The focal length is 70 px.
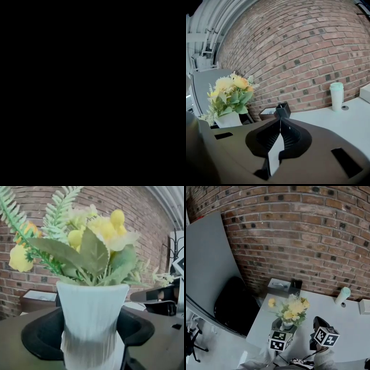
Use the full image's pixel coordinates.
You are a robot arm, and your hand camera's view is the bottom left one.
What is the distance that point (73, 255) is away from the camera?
0.05m

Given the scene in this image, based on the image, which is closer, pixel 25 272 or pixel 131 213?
pixel 25 272

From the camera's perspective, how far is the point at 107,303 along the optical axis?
52 millimetres

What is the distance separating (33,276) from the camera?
1.232 feet

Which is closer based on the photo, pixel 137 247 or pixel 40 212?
pixel 40 212

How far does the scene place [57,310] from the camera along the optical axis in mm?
67

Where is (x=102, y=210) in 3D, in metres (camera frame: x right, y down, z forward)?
(0.087, -0.505, 0.418)

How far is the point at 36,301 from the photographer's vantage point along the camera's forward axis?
0.984 ft

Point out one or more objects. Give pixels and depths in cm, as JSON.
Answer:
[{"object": "white vase", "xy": [91, 304], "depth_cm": 5.0}]

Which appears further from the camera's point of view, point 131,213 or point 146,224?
point 146,224

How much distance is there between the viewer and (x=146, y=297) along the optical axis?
133 millimetres

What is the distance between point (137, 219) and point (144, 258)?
1.355 feet

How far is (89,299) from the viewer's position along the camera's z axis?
49 mm

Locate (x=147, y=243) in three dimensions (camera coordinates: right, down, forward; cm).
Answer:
(63.8, -38.0, 66.1)

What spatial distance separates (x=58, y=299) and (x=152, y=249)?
1106 mm

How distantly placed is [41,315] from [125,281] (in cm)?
7.9

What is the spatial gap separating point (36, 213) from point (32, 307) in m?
0.56

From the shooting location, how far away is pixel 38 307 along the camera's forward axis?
308 millimetres
